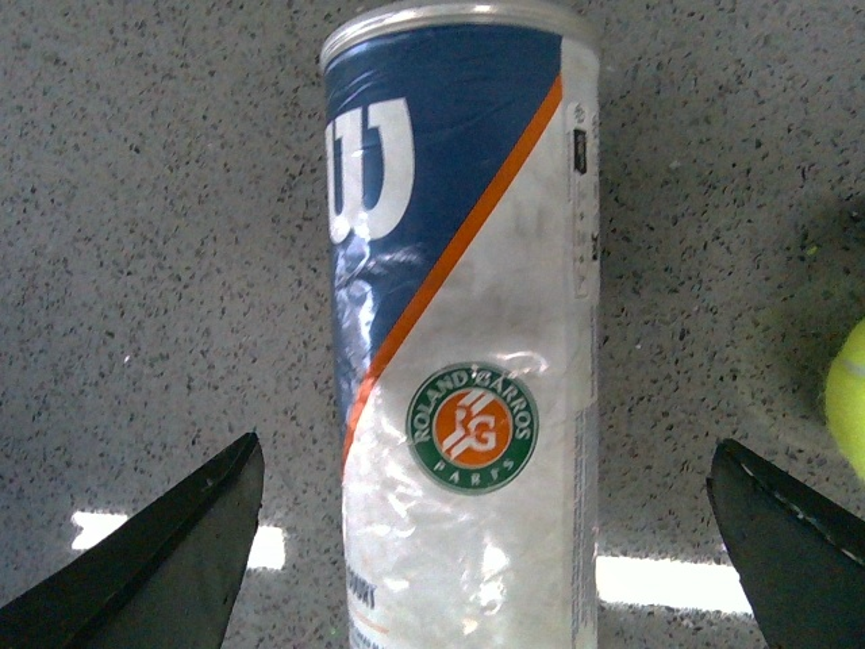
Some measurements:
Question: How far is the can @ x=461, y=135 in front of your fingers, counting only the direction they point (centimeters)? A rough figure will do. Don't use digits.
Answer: four centimetres

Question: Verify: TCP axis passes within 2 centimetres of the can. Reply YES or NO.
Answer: NO

